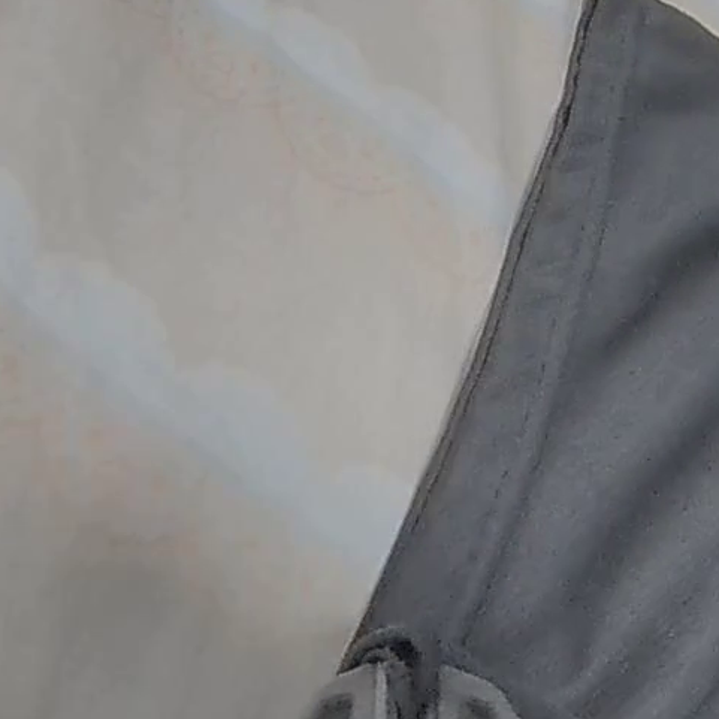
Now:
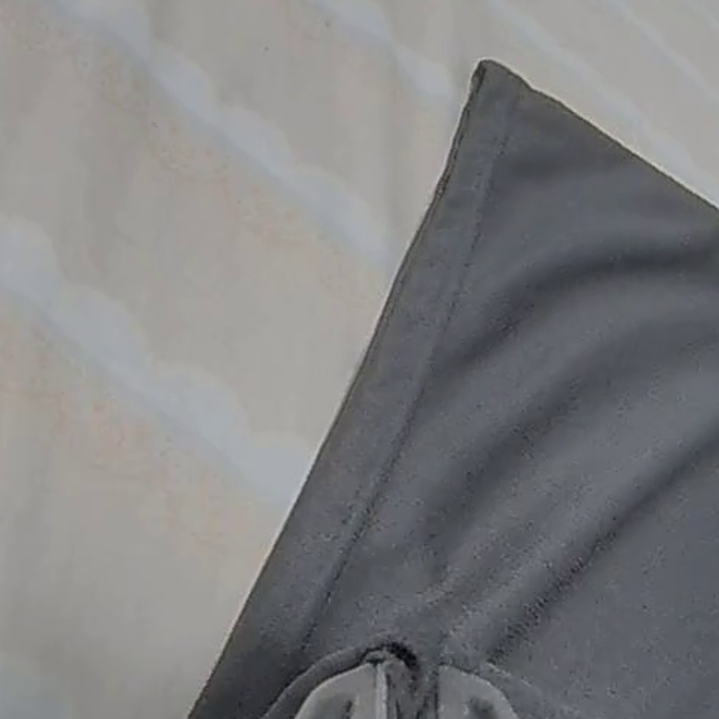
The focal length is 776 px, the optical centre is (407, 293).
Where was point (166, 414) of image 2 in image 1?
[197, 444]
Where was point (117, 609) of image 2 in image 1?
out of view
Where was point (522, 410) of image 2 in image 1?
[677, 416]
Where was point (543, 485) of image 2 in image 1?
[707, 518]
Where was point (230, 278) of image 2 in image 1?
[287, 241]
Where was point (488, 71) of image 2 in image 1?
out of view
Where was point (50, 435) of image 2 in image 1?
[24, 482]
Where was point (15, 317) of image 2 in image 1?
out of view
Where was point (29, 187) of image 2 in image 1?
out of view
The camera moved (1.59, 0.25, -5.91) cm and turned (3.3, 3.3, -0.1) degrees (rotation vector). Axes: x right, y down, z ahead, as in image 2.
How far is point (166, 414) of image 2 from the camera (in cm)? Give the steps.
Same point in image 1: (197, 444)
Lens distortion: too large to triangulate
Depth by eye ≈ 17.6 cm
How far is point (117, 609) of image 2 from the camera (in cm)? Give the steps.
Same point in image 1: out of view, so can't triangulate
Depth by eye ≈ 15.2 cm
